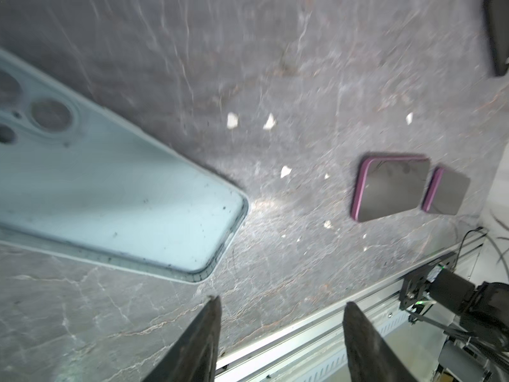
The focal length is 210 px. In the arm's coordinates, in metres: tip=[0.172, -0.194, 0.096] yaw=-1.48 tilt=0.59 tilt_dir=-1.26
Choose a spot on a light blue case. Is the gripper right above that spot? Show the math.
Light blue case: at (81, 190)
Spot straight below the gripper: (217, 224)
Offset right in the picture ≈ -0.070 m
Offset up in the picture ≈ 0.039 m
Picture right, in the arm's axes = (cos(yaw), sin(yaw)) = (cos(-1.48), sin(-1.48)) = (0.091, -0.996)
Picture up, in the arm's axes = (-sin(yaw), cos(yaw)) = (0.996, 0.091)
Move = offset right · picture right + offset up · picture up = -0.070 · (0.091, -0.996) + 0.039 · (0.996, 0.091) = (0.032, 0.073) m
Target = tip + move = (0.172, -0.194) + (0.032, 0.073) = (0.204, -0.121) m
Distance to move = √(0.032² + 0.073²) = 0.080 m
Lined up (within 0.02 m)? 0.080 ≥ 0.02, so no
